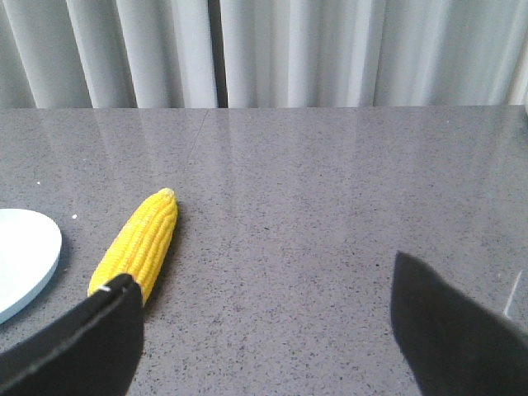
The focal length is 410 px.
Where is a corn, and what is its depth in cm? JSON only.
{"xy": [136, 253], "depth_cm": 36.5}
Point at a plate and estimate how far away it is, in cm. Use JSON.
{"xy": [30, 235], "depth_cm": 44.8}
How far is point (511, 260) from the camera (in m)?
0.41
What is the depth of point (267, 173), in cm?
56.3
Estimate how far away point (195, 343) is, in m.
0.34
